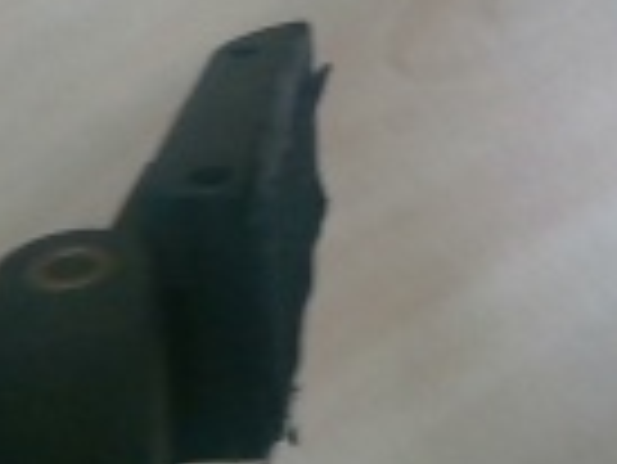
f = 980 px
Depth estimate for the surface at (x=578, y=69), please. 19 cm
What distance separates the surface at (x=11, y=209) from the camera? 20 cm
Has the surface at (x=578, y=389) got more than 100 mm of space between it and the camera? yep
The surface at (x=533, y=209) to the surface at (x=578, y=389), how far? 4 cm
